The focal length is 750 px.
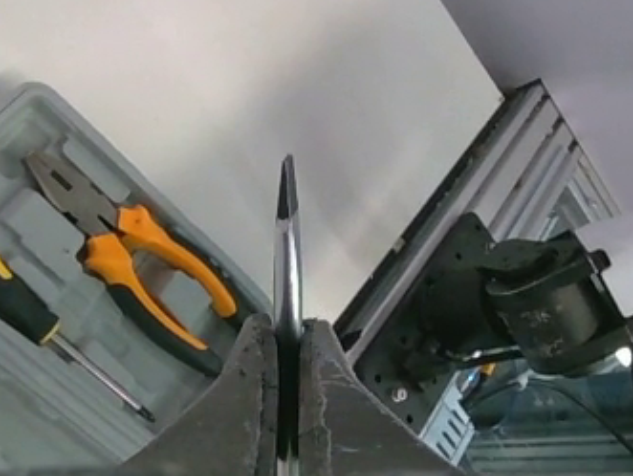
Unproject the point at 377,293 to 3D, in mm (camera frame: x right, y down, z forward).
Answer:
(45, 41, 555)

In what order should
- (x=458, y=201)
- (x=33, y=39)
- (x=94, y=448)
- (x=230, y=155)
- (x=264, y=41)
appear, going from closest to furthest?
1. (x=94, y=448)
2. (x=33, y=39)
3. (x=230, y=155)
4. (x=264, y=41)
5. (x=458, y=201)

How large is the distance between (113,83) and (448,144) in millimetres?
314

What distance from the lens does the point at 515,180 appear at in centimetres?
70.0

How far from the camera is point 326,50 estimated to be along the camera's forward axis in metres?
0.582

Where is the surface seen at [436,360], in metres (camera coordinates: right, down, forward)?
(0.090, 0.092, 0.559)

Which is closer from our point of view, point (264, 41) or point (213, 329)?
point (213, 329)

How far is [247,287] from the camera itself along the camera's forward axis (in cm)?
45.5

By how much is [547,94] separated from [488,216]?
0.191m

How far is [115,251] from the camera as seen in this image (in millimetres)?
401

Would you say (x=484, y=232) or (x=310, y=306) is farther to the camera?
(x=484, y=232)

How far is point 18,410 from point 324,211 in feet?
0.837

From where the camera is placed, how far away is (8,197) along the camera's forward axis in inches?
15.10

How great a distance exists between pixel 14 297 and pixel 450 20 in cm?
49.9

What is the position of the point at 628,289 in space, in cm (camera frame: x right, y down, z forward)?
(19.0, 3.2, 45.5)

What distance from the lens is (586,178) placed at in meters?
0.781

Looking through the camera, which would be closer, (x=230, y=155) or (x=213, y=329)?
(x=213, y=329)

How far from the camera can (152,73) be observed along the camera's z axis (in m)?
0.473

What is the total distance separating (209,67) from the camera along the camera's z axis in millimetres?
504

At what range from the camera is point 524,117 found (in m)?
0.735

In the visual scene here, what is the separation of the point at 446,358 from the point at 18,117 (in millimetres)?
344

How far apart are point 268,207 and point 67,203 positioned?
0.499 ft

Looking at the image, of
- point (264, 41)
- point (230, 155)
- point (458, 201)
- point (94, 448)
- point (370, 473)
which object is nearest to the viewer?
point (370, 473)
